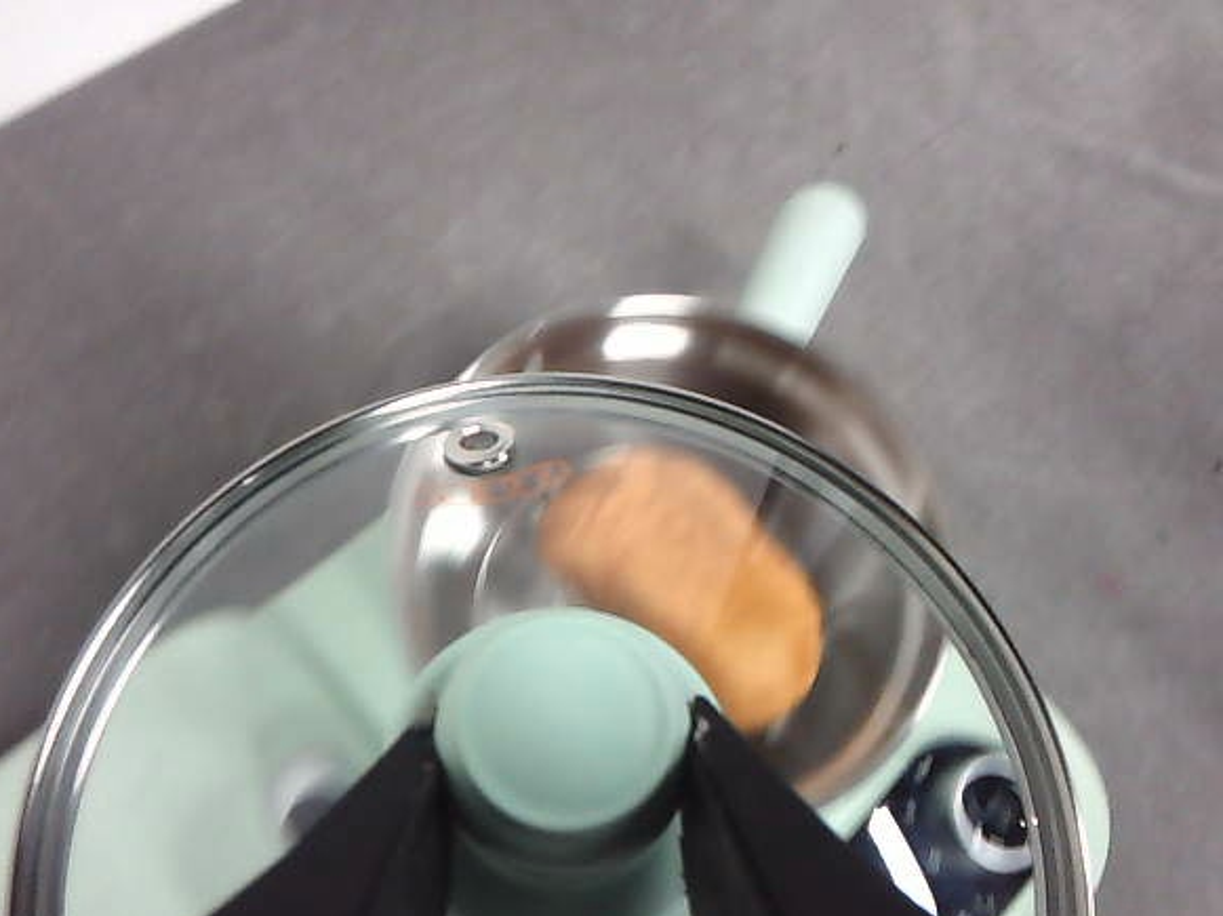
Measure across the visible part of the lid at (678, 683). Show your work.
Real size ≈ 15.1 cm
Endpoints: (63, 690), (1027, 680)
Size in pixels = √((1027 − 63)² + (690 − 680)²) = 964 px
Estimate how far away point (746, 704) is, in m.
0.25
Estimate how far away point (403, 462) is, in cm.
17.9
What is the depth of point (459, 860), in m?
0.11
